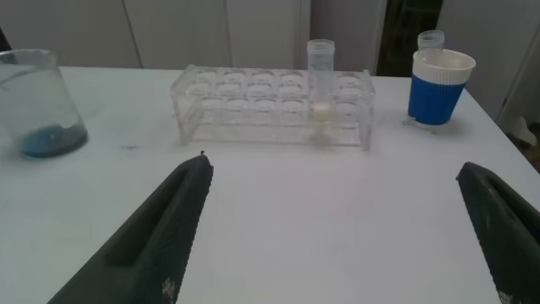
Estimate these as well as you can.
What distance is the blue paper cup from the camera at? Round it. The camera is 17 inches from the blue paper cup.
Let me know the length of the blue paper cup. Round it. 4 inches end to end.
